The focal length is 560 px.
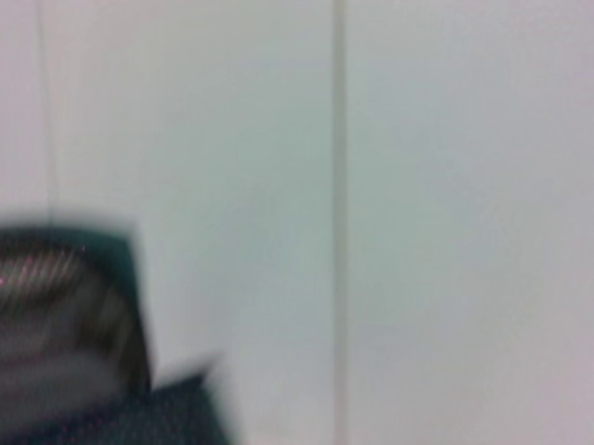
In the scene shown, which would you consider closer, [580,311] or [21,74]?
[580,311]

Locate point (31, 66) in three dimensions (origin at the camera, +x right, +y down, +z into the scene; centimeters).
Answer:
(-28.3, -16.5, 59.1)

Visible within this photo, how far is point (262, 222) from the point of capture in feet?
1.50

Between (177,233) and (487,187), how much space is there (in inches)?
10.95

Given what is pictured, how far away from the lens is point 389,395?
417mm

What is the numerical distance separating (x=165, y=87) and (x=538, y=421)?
1.266 feet

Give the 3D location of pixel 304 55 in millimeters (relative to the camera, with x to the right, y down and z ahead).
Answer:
(1, -124, 413)

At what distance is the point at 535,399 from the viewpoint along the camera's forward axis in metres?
0.36

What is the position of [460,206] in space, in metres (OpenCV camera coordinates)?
(0.103, -0.012, 0.368)

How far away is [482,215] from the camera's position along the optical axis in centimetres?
36.2

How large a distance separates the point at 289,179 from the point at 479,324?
175 millimetres

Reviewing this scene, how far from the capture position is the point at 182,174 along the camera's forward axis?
0.50m

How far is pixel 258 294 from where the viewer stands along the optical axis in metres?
0.47

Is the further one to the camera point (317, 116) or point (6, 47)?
point (6, 47)

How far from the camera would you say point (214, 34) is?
0.45 meters

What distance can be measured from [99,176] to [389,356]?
33.3 centimetres

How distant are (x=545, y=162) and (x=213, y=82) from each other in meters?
0.26

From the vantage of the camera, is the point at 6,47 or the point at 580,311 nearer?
the point at 580,311

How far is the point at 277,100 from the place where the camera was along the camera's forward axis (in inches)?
16.99

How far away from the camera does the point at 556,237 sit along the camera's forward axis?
34.1cm

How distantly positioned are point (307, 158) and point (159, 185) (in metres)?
0.16
